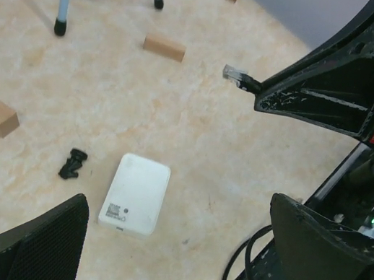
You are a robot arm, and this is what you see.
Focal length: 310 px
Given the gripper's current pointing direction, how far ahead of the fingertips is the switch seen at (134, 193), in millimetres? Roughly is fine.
Counting only the direction the gripper points, the switch seen at (134, 193) is ahead of the jaw tips by 146 mm.

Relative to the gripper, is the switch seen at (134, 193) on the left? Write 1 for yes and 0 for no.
1

